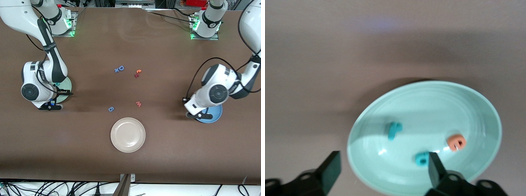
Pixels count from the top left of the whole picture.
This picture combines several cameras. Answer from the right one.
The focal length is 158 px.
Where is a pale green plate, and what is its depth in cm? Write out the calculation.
Position in the image: (428, 102)
Opposite edges: (348, 159), (498, 116)
Size in the image = sqrt((498 - 348)**2 + (159 - 116)**2) = 156 px
Actual size ~ 19.5 cm
Distance = focal length * actual size / size in the image = 158 * 19.5 / 156 = 19.8 cm
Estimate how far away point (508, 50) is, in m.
0.178
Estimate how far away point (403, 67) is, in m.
0.182
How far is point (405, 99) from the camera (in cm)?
19.5
